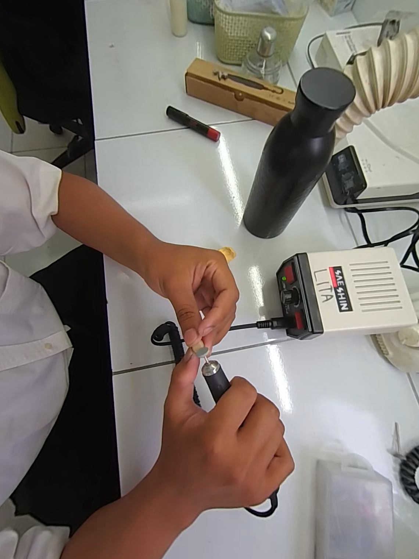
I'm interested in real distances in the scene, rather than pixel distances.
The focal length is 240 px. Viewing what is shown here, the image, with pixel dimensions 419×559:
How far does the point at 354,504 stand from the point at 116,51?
0.818 m

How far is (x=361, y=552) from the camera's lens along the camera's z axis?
25.0 cm

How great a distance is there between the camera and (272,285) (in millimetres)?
366

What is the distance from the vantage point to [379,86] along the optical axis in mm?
237

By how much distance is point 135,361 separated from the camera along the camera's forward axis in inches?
12.98

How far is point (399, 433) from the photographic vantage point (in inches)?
12.21

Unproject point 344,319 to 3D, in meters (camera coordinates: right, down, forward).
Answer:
(0.150, 0.044, 0.265)

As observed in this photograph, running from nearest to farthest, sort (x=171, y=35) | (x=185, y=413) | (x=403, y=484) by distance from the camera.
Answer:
(x=185, y=413) < (x=403, y=484) < (x=171, y=35)

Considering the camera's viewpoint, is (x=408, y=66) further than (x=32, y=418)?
No

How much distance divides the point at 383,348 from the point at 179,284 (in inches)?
11.85

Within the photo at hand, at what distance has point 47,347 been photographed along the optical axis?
368 mm

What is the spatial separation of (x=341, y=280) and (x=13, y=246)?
0.432 meters

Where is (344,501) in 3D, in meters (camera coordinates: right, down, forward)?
(0.151, 0.249, 0.267)

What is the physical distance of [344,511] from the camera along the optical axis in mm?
263

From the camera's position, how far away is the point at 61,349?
0.381m

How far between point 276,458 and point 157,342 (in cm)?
17.7

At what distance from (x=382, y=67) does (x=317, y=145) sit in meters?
0.100

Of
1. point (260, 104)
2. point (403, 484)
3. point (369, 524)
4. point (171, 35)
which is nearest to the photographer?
point (369, 524)

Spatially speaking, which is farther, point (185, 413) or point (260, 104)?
point (260, 104)

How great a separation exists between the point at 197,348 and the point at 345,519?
26.4 cm

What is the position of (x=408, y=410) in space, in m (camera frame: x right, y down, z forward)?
(0.266, 0.176, 0.319)

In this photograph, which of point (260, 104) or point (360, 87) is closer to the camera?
point (360, 87)

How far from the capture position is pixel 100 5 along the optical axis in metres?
0.523
